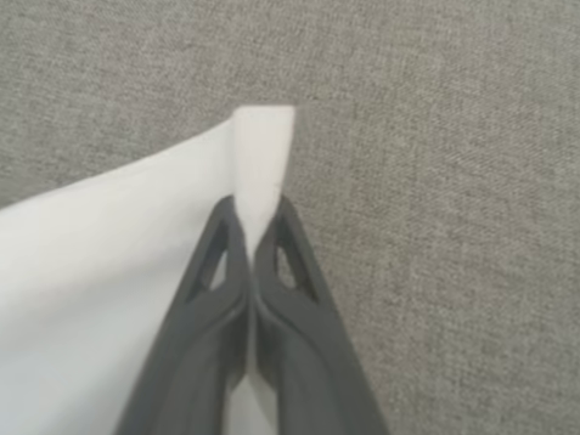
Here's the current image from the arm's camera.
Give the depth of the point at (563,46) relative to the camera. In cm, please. 16.1
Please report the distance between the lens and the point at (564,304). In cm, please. 12.3
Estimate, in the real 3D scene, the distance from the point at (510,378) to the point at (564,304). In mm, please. 21
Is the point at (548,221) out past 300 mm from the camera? no
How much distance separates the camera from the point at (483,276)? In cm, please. 12.4
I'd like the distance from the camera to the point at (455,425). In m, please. 0.110
